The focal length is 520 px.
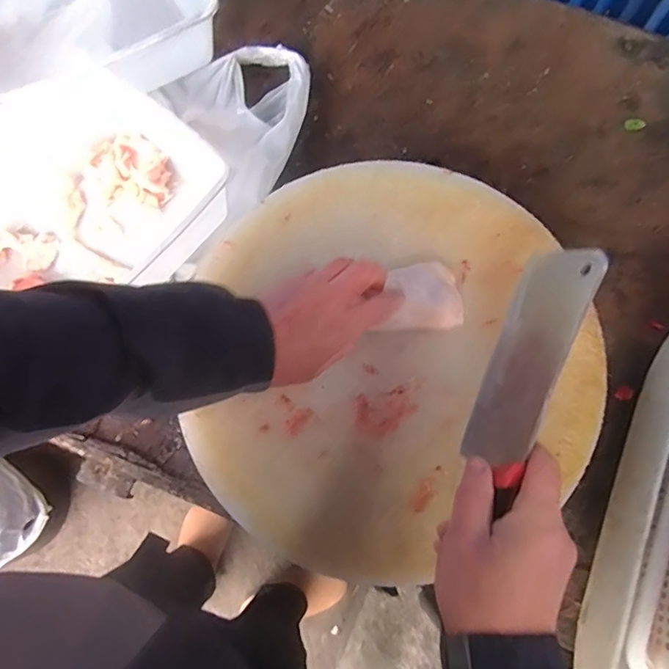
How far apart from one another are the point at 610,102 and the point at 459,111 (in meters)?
0.21

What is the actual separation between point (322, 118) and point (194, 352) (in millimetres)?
458

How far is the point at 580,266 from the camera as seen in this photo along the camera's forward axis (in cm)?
37.2

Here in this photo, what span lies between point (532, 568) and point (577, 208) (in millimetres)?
509

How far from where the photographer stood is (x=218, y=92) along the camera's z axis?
2.229ft

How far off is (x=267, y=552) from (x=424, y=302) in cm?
110.0

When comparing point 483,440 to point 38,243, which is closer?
point 483,440

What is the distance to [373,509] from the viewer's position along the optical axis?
485 mm

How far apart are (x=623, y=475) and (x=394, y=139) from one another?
0.49 m

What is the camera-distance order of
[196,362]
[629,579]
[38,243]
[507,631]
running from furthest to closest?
1. [38,243]
2. [629,579]
3. [196,362]
4. [507,631]

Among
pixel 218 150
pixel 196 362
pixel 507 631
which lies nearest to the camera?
pixel 507 631

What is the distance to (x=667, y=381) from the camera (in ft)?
1.71

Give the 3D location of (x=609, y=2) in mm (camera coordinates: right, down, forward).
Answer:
(692, -836, 1322)

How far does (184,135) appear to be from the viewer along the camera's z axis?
2.175 feet

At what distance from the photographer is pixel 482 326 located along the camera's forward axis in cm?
52.2

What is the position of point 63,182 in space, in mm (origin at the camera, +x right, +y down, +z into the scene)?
(-338, -190, 655)

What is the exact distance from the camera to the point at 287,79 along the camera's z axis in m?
0.72

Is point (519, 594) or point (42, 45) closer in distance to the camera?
point (519, 594)

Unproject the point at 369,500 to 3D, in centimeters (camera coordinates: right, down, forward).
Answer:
(3.2, 15.4, 48.7)

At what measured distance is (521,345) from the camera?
15.74 inches

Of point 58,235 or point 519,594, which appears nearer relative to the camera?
point 519,594

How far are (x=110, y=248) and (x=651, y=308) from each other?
2.203ft

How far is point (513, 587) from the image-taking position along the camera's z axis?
1.002ft
